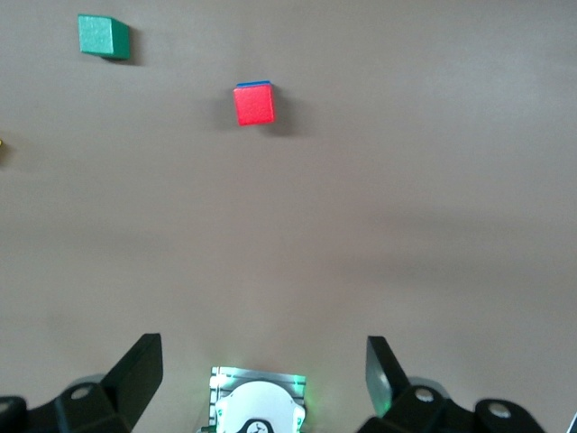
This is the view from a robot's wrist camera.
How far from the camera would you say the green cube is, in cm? 49.3 centimetres.
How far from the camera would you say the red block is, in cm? 49.6 centimetres.
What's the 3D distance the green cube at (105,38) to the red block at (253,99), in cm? 23.0 centimetres.
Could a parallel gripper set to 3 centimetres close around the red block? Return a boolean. False
